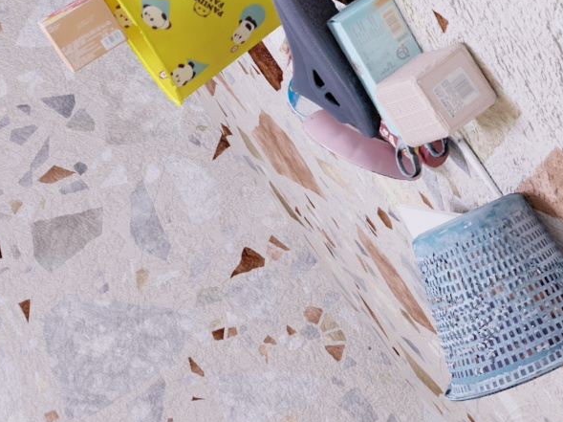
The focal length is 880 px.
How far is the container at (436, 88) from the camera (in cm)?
99.6
